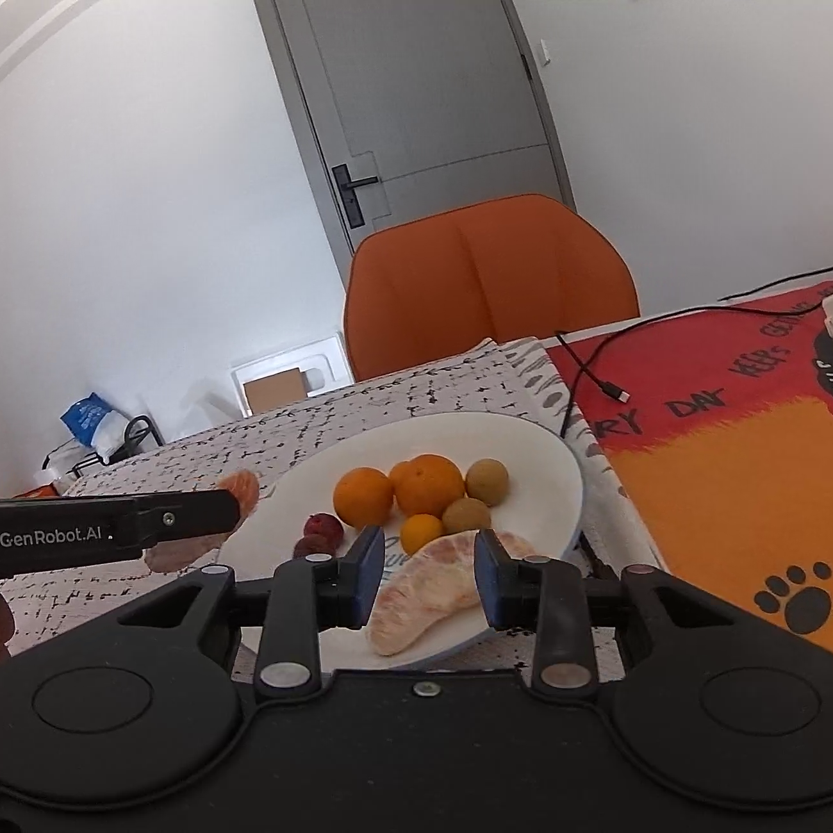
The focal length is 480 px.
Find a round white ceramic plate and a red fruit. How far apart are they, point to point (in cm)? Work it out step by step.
Round white ceramic plate: pixel (539, 510), depth ≈ 24.1 cm
Red fruit: pixel (325, 525), depth ≈ 27.8 cm
Offset across the image ≈ 12.0 cm
Depth offset = 27.8 - 24.1 = 3.7 cm
Distance = √(offset across the image² + depth offset²) = √(12.0² + 3.7²) = 12.6 cm
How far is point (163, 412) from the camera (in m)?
1.845
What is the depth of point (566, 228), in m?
0.731
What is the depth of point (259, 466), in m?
0.424
